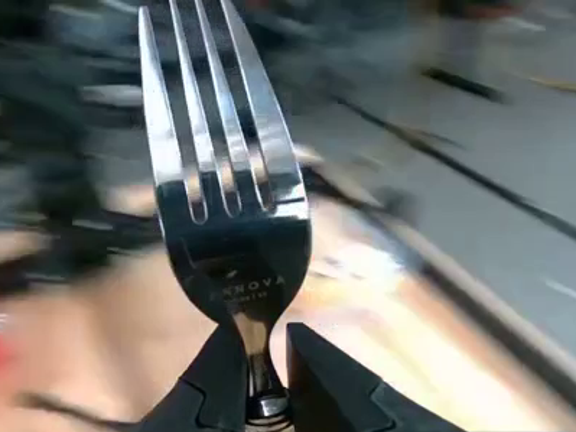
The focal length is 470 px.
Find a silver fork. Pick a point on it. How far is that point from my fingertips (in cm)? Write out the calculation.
Where the fingertips would meet: at (276, 338), depth: about 10.9 cm
Silver fork: at (240, 243), depth: about 9.0 cm
Ahead = object depth - fingertip depth = 9.0 - 10.9 = -1.9 cm
Right of the fingertips: about -0.9 cm
Down from the fingertips: about -2.1 cm
Distance = sqrt(ahead^2 + right^2 + down^2) = sqrt((-1.9)^2 + (-0.9)^2 + (-2.1)^2) = 3.0 cm
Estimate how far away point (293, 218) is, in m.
0.09
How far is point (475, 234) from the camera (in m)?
1.92
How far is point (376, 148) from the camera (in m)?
2.61
